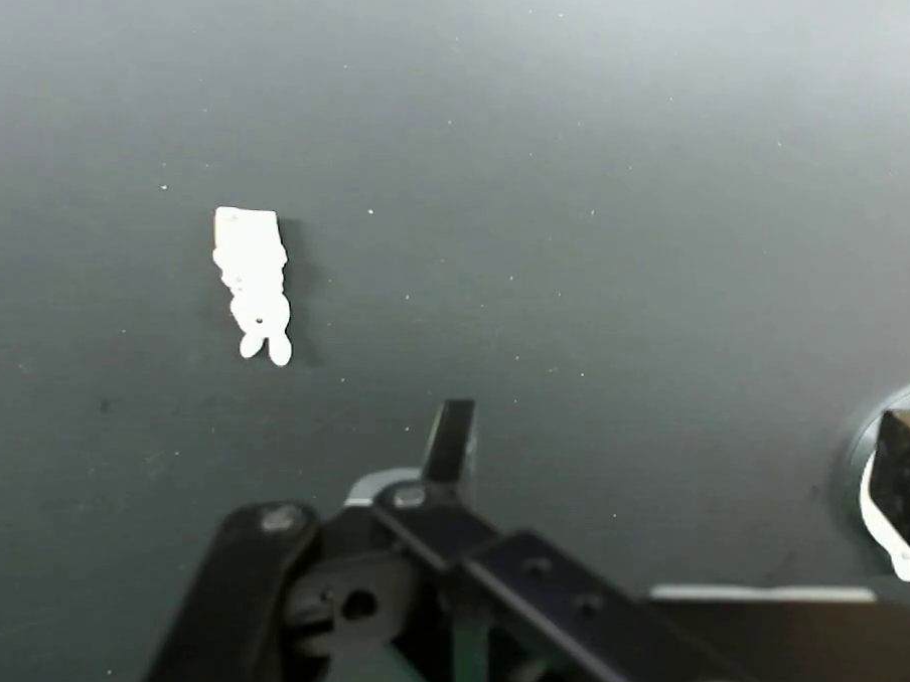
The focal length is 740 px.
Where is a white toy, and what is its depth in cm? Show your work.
Location: (248, 237)
Endpoints: (246, 210), (256, 353)
Size in the image = sqrt((256 - 246)^2 + (353 - 210)^2) = 143 px
True size ≈ 9.3 cm
Depth = focal length * true size / size in the image = 740 * 9.3 / 143 = 48.1 cm
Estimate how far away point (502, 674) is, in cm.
10.1
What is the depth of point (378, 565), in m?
0.112
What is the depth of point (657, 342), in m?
0.532
